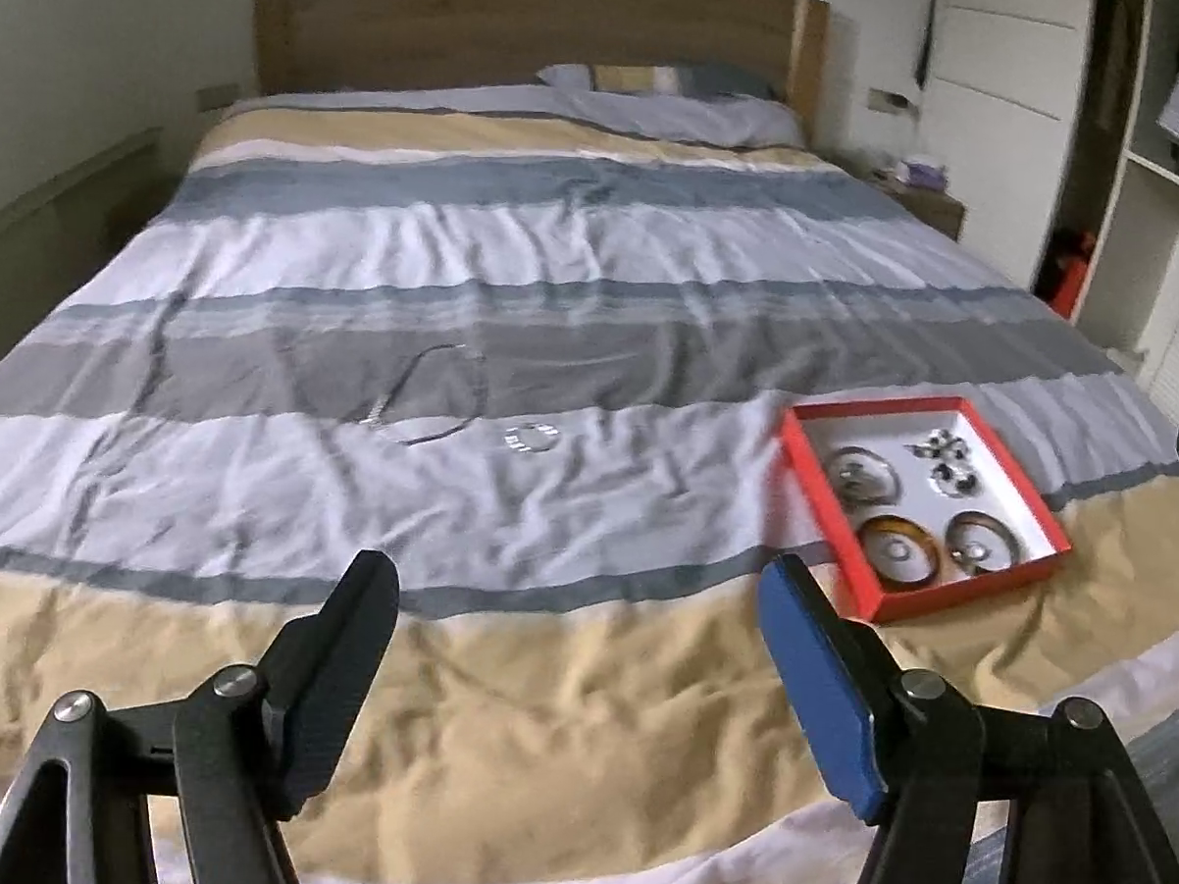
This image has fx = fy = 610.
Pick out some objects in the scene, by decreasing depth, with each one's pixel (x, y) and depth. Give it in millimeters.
- wooden nightstand: [941, 211], 1699 mm
- striped pillow: [705, 80], 1623 mm
- red jewelry box: [1002, 536], 414 mm
- brown bangle: [924, 542], 413 mm
- brown bangle: [970, 563], 395 mm

